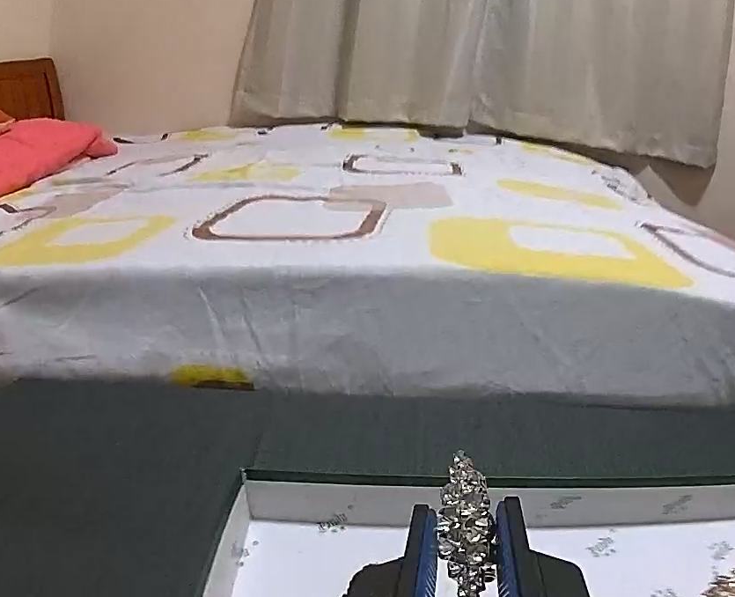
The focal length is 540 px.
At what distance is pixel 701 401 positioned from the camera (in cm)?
43.3

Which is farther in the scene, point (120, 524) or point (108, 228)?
point (108, 228)

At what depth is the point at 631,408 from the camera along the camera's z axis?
0.435 m

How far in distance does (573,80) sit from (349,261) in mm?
1474

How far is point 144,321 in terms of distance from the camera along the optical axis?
0.482m

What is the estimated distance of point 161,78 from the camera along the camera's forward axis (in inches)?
70.92

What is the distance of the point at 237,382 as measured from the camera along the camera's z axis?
0.467 m

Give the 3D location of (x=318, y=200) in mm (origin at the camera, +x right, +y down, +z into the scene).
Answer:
(-71, -137, 747)

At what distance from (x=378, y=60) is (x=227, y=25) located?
584mm

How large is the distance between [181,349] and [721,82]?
194.9 cm

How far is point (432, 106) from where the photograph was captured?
1679 millimetres

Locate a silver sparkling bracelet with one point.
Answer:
[466, 535]

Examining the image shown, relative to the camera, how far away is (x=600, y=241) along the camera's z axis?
1.878 feet

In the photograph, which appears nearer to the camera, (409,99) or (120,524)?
(120,524)

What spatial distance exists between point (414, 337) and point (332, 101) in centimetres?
148.2

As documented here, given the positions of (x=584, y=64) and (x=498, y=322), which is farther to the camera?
(x=584, y=64)

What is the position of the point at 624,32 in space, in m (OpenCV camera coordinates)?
(0.798, -0.935, 1.510)

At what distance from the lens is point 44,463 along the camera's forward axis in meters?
0.340

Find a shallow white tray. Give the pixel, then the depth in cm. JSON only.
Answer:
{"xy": [303, 502], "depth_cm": 27.6}
